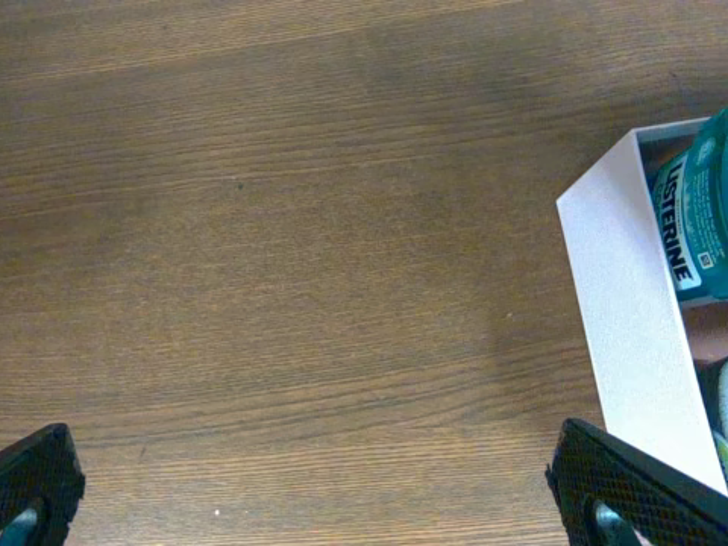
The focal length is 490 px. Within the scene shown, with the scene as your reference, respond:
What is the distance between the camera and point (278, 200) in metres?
0.33

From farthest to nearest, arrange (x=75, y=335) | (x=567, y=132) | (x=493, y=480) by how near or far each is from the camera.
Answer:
1. (x=567, y=132)
2. (x=75, y=335)
3. (x=493, y=480)

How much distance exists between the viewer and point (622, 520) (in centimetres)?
8.1

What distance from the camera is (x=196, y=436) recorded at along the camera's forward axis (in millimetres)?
296

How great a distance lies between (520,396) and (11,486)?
0.27 meters

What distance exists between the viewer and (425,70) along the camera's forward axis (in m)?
0.34

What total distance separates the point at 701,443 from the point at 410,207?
0.630 ft

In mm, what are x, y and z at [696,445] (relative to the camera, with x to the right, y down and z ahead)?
(133, 69, 208)

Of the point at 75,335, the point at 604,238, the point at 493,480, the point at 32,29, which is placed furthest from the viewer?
the point at 32,29

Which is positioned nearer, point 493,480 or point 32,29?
point 493,480

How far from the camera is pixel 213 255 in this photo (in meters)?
0.32

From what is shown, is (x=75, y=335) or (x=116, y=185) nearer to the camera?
(x=75, y=335)

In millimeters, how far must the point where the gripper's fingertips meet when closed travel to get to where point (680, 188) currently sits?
199

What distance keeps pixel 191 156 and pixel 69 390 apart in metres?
0.18

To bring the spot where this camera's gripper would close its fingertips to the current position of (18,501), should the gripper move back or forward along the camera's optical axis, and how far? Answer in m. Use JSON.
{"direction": "back", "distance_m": 0.023}

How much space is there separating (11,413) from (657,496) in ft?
1.19

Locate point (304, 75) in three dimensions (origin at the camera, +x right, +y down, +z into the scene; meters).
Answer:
(-0.043, -0.140, 0.346)

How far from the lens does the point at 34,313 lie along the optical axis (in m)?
0.32

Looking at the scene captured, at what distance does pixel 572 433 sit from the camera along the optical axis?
0.306 feet

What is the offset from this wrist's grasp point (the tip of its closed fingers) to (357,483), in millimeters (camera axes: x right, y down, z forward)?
(5, 90, 195)

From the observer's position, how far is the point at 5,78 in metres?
0.35

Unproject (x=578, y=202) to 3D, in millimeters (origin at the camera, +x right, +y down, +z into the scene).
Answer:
(121, -40, 291)

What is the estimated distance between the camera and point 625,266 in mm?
248

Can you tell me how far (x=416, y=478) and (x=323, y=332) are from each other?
101 mm

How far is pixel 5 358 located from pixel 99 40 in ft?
0.80

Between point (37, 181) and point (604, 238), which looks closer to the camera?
point (604, 238)

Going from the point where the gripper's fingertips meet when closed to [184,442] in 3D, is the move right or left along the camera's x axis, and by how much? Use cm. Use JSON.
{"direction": "left", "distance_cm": 10.2}
